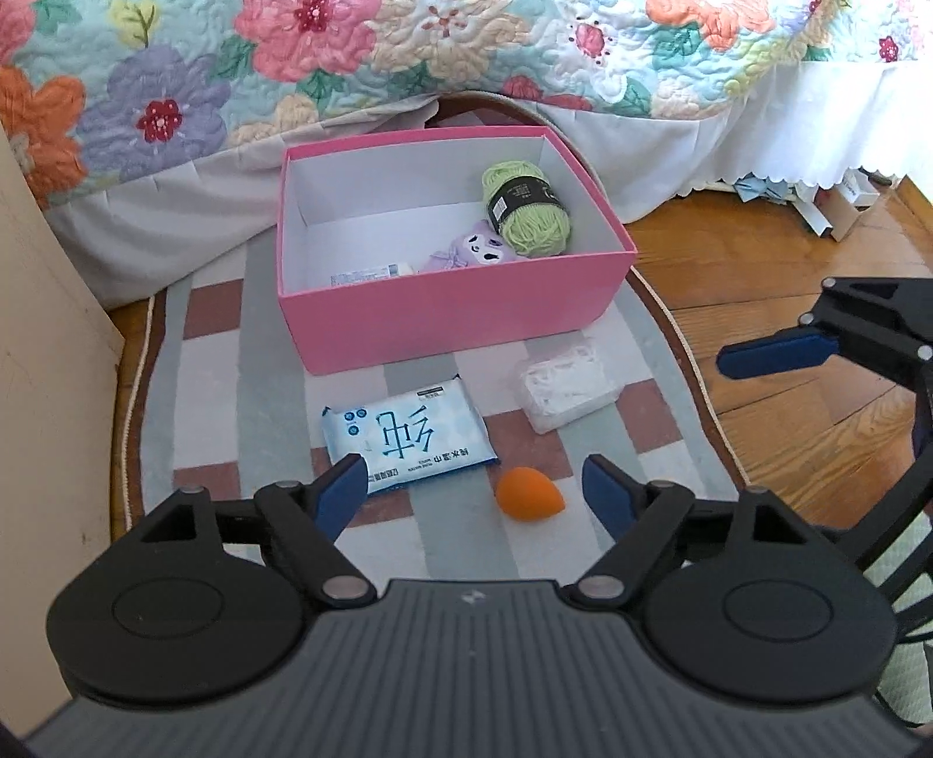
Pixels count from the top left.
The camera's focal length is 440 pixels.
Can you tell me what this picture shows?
A gripper faces an open box holding yarn and a small plush, with a pack of wipes, a clear plastic case and a rounded orange item on a rug in front of it, beside a bed with a floral quilt.

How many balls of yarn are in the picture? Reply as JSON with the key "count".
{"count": 1}

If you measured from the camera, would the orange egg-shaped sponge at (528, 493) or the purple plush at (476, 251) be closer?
orange egg-shaped sponge

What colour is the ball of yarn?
The yarn is light green.

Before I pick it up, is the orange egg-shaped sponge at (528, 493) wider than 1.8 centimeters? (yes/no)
yes

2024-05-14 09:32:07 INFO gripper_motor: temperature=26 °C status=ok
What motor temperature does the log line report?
26 °C

